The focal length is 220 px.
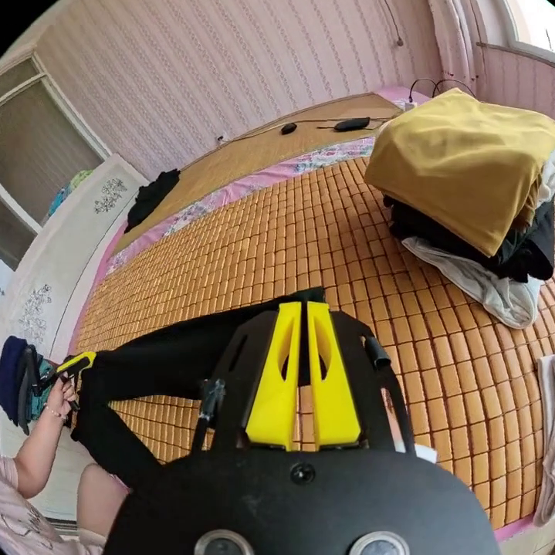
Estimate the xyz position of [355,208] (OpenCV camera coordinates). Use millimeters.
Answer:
(168, -155, 450)

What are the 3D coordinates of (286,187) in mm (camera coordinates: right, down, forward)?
(23, -272, 635)

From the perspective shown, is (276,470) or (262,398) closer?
(276,470)

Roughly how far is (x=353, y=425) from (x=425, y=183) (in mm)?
282

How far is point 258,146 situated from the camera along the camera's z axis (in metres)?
1.053

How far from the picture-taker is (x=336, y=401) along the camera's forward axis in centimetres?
6.1

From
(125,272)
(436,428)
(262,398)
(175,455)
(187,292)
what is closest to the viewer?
(262,398)

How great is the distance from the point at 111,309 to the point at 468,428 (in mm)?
1141

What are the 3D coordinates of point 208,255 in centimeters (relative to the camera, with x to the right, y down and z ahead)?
(-19.5, -6.5, 60.5)

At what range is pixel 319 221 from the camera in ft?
1.556

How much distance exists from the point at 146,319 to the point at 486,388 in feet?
2.588

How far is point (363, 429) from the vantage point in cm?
5.1

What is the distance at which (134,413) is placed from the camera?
1.340 ft

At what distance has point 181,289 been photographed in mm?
580

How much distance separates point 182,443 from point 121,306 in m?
0.638

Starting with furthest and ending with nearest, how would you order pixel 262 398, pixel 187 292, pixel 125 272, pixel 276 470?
pixel 125 272 > pixel 187 292 > pixel 262 398 > pixel 276 470

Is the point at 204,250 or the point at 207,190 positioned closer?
the point at 204,250

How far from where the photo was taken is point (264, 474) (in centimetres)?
3.9

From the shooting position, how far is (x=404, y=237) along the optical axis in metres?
0.339

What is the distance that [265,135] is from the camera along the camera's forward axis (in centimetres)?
113.8

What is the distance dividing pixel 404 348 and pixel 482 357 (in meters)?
0.113

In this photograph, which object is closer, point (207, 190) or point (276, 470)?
point (276, 470)

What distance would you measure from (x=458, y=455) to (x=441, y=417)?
0.057 metres
